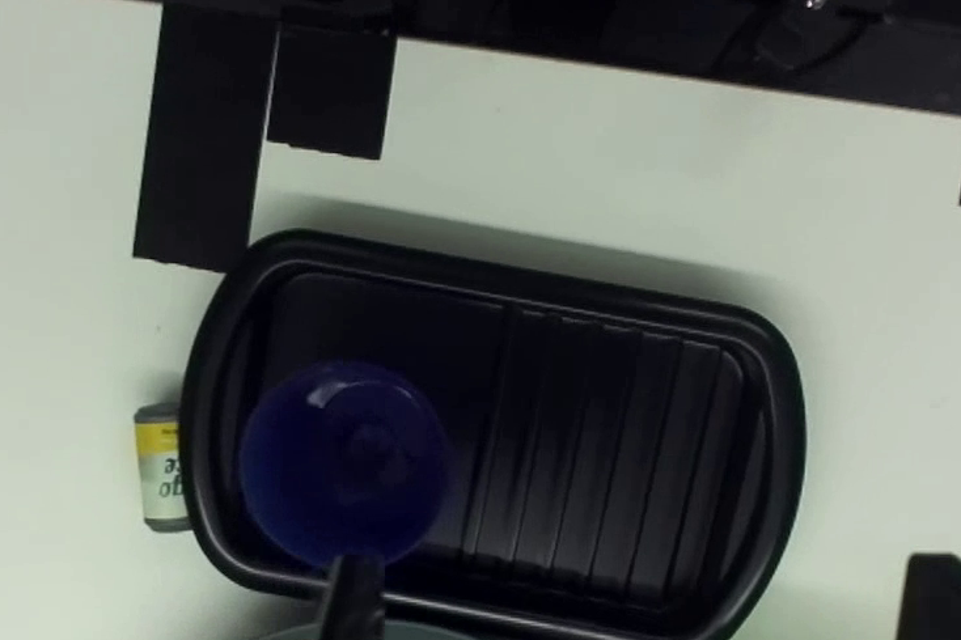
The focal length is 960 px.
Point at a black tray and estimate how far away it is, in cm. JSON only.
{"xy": [613, 393], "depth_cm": 41.5}
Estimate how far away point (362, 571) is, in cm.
14.7
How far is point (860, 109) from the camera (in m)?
0.392
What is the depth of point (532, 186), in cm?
41.0
